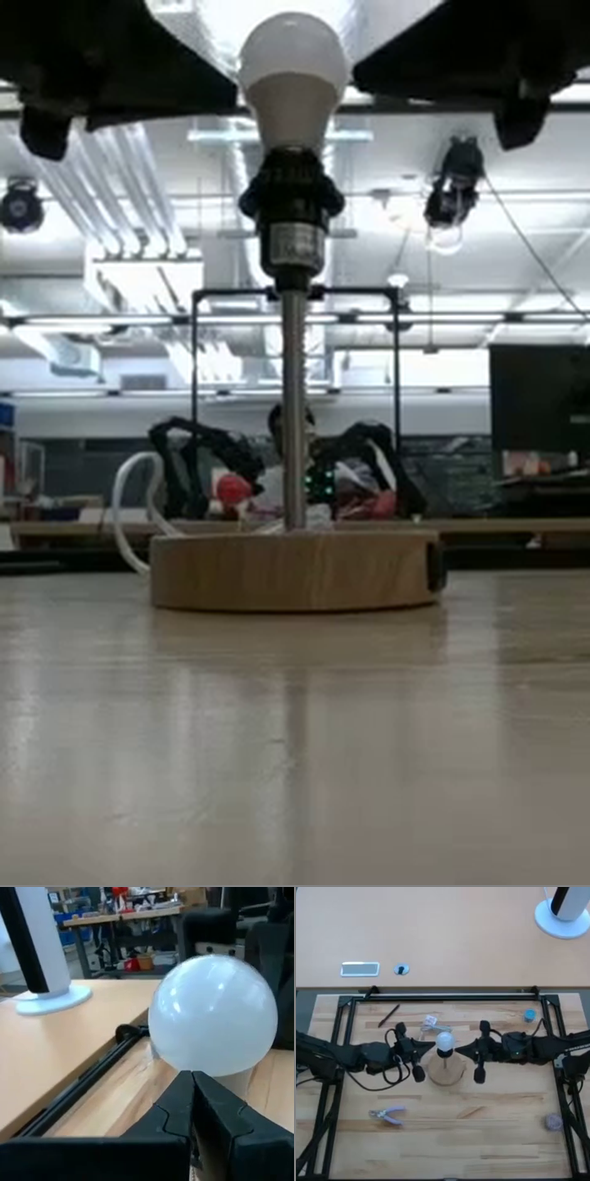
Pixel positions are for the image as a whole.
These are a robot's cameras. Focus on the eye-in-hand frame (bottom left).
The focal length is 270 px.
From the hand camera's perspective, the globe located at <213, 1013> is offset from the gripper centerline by 2.7 cm up.
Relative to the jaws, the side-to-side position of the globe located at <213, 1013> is 0.8 cm to the right.
